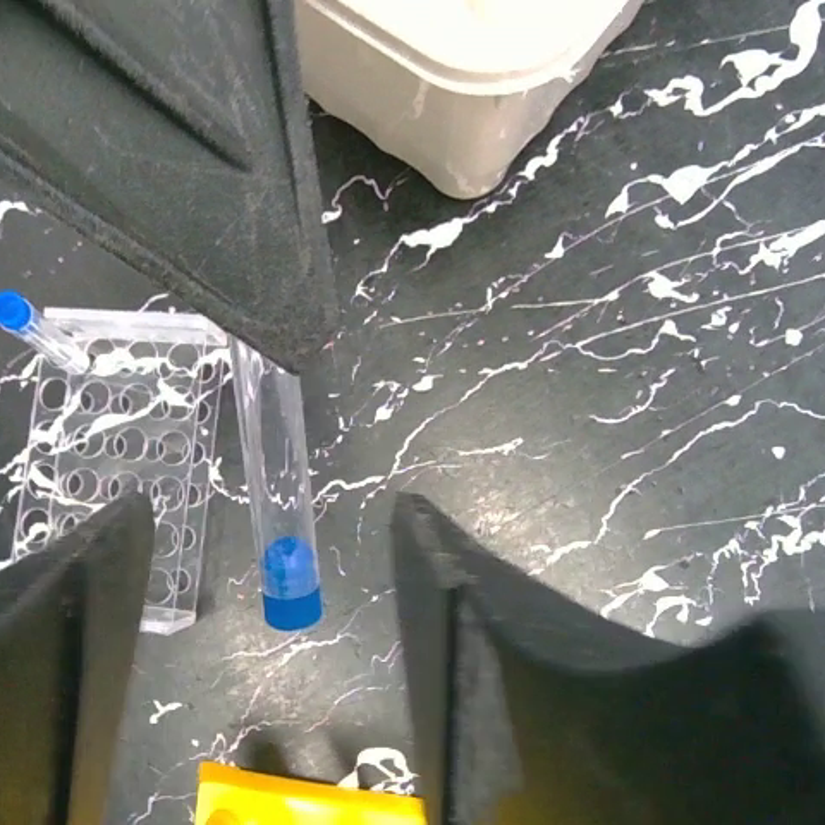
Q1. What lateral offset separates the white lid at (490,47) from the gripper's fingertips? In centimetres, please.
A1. Right by 5.7 centimetres

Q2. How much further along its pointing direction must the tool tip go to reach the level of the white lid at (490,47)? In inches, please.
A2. 4.5 inches

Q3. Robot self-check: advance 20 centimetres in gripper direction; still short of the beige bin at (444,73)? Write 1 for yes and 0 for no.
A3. 0

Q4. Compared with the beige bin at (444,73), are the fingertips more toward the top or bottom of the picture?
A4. Bottom

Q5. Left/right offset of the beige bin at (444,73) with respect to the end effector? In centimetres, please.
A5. Right by 4.6 centimetres

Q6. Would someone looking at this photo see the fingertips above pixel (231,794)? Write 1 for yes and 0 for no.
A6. 1

